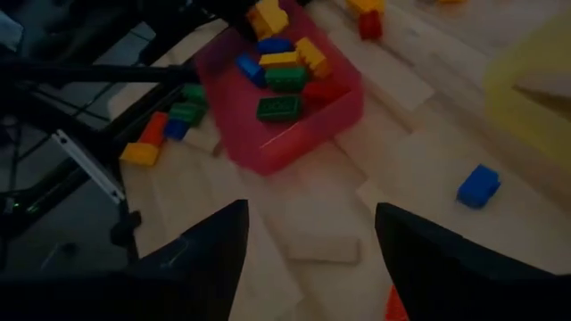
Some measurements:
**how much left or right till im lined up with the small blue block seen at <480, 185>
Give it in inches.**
6.6 in to the right.

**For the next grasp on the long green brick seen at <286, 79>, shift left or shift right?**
Left.

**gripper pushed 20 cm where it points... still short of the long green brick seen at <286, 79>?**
Yes.

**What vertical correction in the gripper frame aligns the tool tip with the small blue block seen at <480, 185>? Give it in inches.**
2.3 in down.

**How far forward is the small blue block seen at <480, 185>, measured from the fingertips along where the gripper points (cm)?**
14.5 cm.

